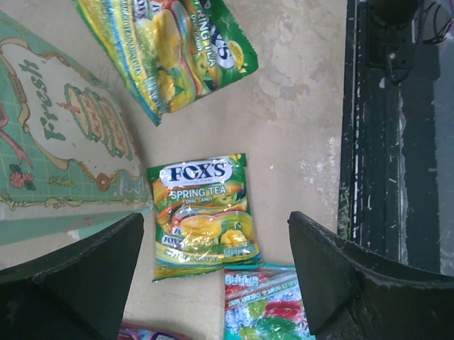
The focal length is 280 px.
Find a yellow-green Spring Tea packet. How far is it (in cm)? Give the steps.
Location: (204, 216)
Endpoints: (191, 161), (208, 272)
Apparent size = √((208 − 191)² + (272 − 161)²) = 112 px
Actual size ≈ 14.6 cm
Distance from the camera = focal length × actual size ÷ apparent size = 280 × 14.6 ÷ 112 = 36.5 cm
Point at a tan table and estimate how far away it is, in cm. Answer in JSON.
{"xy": [298, 92], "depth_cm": 42.8}
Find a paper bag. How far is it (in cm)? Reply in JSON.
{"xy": [64, 141], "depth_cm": 24.7}
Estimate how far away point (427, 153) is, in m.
0.390
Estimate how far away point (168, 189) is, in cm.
36.4
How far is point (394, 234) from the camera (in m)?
0.365
